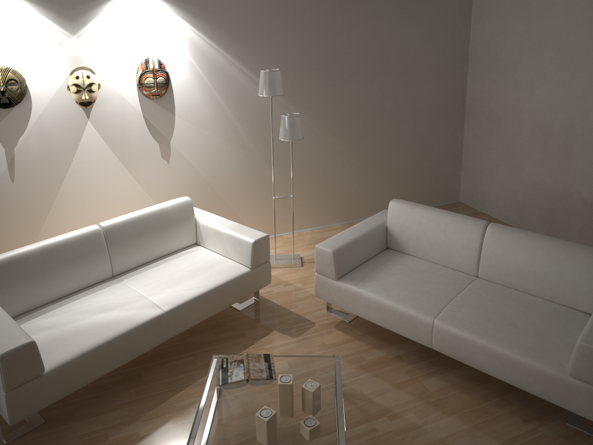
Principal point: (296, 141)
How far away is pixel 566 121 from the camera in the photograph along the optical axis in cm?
440

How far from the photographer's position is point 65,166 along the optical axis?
404 centimetres

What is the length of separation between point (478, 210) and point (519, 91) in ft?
4.62

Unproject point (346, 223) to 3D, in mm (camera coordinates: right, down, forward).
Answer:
(516, 844, 5219)

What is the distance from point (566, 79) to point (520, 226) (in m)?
1.51

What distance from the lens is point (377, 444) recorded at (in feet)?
8.23

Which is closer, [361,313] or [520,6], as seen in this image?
[361,313]

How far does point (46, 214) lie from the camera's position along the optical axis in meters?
4.07

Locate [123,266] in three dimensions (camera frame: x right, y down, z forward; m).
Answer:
(-1.17, 0.84, 3.43)

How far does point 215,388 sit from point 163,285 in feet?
2.94

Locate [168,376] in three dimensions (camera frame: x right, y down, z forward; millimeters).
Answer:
(-761, 1397, 3009)

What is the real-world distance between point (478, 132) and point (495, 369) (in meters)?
3.14

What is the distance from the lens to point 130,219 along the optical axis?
11.5 ft

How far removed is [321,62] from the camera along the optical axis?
474cm

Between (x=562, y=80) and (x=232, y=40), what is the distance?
9.42 feet

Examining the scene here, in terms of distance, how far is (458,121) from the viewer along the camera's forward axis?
5.53 meters

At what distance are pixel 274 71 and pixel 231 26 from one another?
71cm

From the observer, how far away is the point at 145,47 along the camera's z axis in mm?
4094

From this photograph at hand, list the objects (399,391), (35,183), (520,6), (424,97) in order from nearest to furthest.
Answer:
(399,391) → (35,183) → (520,6) → (424,97)

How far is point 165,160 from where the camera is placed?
435 centimetres

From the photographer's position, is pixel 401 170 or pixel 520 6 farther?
pixel 401 170

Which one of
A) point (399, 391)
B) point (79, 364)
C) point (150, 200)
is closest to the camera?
point (79, 364)
